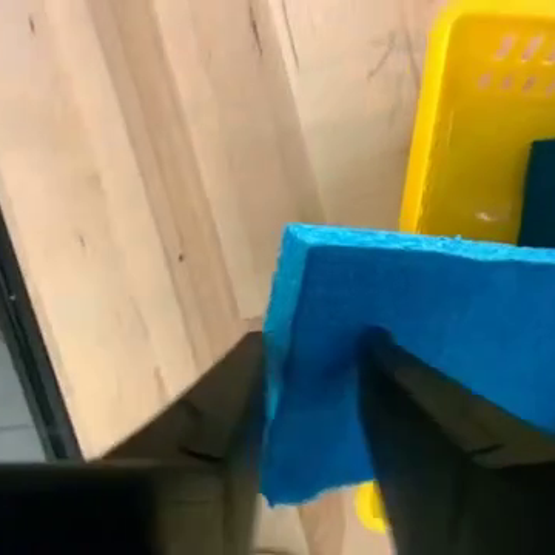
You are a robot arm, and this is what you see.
lateral move to align with the blue sponge at [498, 309] (centimeters) = right: 3.9
the yellow basket at [537, 59] offset from fingertips along pointing direction (centimeters) = 6.2
the yellow basket at [537, 59] left/right of gripper = right
